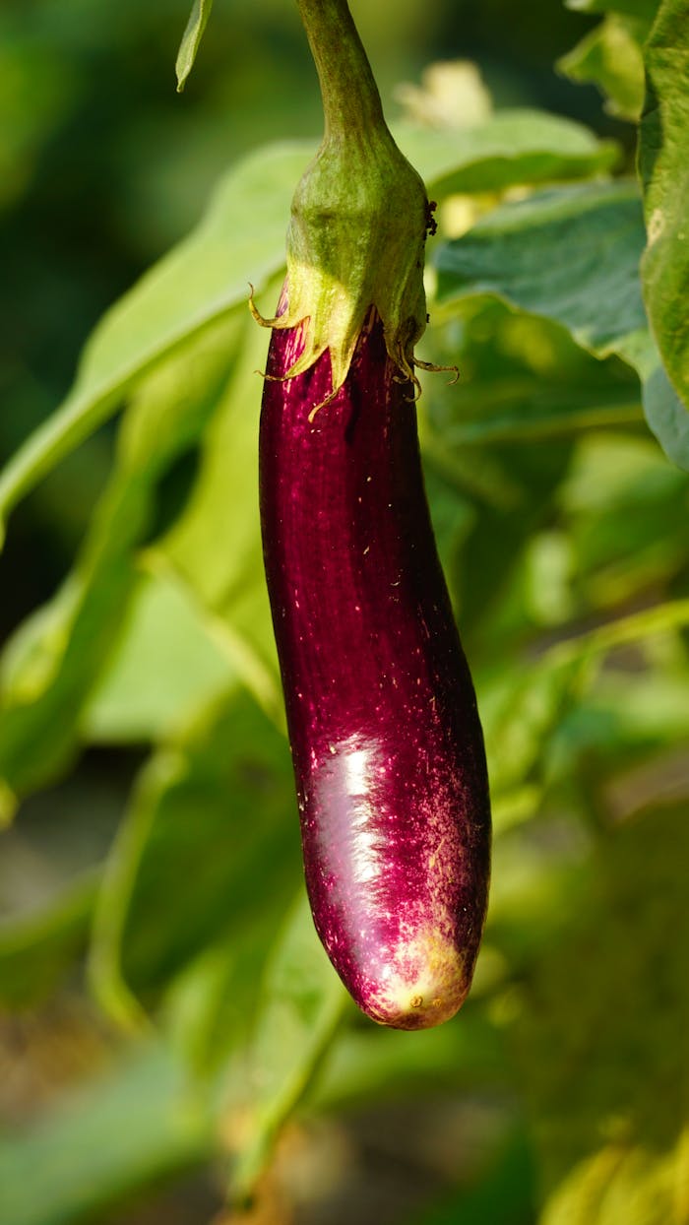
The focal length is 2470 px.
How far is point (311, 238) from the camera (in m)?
0.540
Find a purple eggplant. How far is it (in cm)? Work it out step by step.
Location: (372, 683)
Edge pixels: (284, 296), (421, 1027)
Size in the image = sqrt((421 - 284)**2 + (1027 - 296)**2) = 744 px
Real size ~ 16.0 cm
Distance from the camera = focal length * real size / size in the image = 2470 * 16.0 / 744 = 53.1 cm
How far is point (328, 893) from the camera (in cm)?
52.1
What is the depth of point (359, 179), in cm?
53.3
